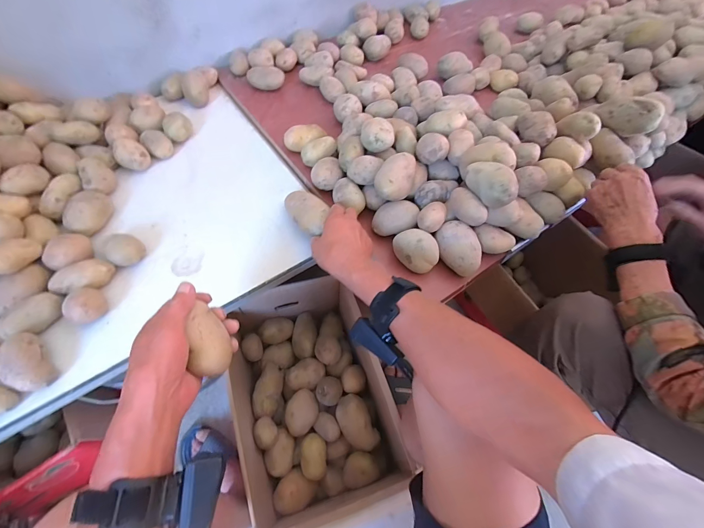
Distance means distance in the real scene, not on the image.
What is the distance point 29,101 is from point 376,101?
2.138ft

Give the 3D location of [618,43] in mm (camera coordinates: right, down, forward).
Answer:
(596, -493, 718)

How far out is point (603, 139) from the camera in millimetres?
589

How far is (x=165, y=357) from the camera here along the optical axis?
0.998 ft

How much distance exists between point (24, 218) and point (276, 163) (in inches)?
16.12

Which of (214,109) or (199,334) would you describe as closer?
(199,334)

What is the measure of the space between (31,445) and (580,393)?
3.321ft

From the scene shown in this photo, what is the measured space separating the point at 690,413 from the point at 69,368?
764mm

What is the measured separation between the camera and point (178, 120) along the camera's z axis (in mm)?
649

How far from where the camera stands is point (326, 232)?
45.3 cm

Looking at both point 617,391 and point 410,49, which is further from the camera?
point 410,49

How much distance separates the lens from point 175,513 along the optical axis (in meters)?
0.269

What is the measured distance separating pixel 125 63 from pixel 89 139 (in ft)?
0.625

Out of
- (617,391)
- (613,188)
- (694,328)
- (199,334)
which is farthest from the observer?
(613,188)

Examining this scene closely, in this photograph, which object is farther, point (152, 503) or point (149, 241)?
point (149, 241)

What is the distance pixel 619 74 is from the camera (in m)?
0.687

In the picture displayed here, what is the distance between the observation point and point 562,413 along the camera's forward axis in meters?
0.245

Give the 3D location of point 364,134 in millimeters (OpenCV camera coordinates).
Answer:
(22, -226, 562)

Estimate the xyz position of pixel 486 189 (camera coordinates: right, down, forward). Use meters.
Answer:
(0.198, -0.110, 0.473)

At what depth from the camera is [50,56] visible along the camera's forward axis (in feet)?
1.943

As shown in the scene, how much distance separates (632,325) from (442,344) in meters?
0.290

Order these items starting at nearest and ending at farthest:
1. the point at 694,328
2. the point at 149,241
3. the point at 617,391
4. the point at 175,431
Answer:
the point at 175,431 < the point at 694,328 < the point at 617,391 < the point at 149,241

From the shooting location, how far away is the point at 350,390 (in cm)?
68.9
